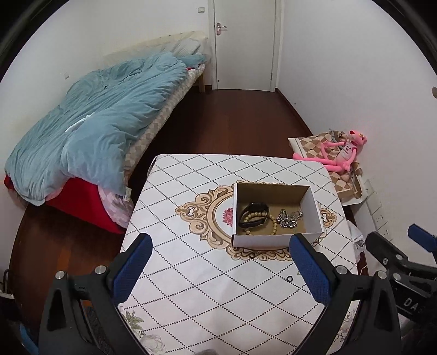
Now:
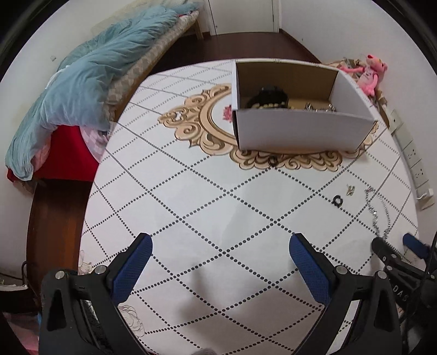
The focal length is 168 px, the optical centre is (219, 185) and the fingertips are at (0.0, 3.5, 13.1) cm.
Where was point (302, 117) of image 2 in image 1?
[272, 238]
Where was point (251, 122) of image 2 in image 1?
[242, 240]
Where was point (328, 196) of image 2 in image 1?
[284, 276]
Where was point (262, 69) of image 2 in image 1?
[254, 187]
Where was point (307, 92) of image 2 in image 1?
[284, 200]
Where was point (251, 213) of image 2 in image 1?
[236, 285]
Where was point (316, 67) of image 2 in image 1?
[293, 182]
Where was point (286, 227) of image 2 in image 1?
[256, 293]
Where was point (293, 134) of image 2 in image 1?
[266, 243]
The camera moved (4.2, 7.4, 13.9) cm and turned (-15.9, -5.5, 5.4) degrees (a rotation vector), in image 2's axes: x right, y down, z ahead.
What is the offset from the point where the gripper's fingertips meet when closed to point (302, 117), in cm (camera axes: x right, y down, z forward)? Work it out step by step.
Same point in image 1: (272, 238)
Lens distortion: too large to triangulate
Depth ≈ 14.6 cm
Right of the camera ≈ 8.4 cm
Down from the camera ≈ -6.9 cm
Offset = (right, down, depth) - fingertips = (8.4, -6.9, 14.6) - (0.0, 3.5, 13.1) = (8.4, -10.4, 1.5) cm
Is that point where the fingertips would close? no
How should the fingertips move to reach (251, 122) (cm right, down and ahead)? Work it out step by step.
Same point in image 1: (242, 240)
Lens distortion: too large to triangulate
Depth ≈ 16.2 cm
Right of the camera ≈ 3.2 cm
Down from the camera ≈ -6.4 cm
Offset = (right, down, depth) - fingertips = (3.2, -6.4, 16.2) - (0.0, 3.5, 13.1) = (3.2, -9.9, 3.1) cm
Is that point where the fingertips would close? no
